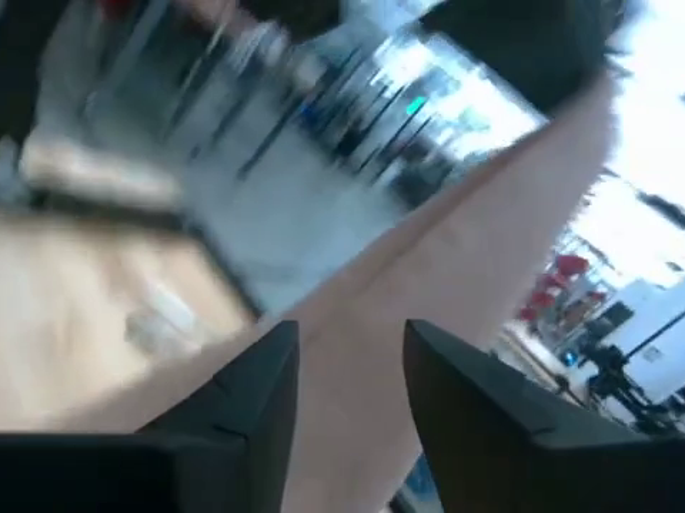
Input: Need depth of pixel column 244, row 175 from the camera.
Output: 13.3 ft
Input: What's the distance from my viewpoint to pixel column 190, row 329?
Output: 1.9 ft
Input: Compute the depth of pixel column 244, row 416 in camera coordinates.
Output: 0.2 ft
Input: Pixel column 684, row 151 or pixel column 206, row 150, farther from camera?
Output: pixel column 206, row 150
Input: Does pixel column 627, row 419 sit beyond the 20 ft mark from the camera? Reply YES or NO.
Output: NO
Input: depth of pixel column 57, row 113
Output: 8.4 ft
Input: Tell me how far it is between pixel column 244, row 175 and pixel column 190, row 329.
Output: 12.0 ft
Input: Estimate how far pixel column 244, row 416 lies from pixel column 627, row 419 in the physical scene.
Output: 9.6 ft
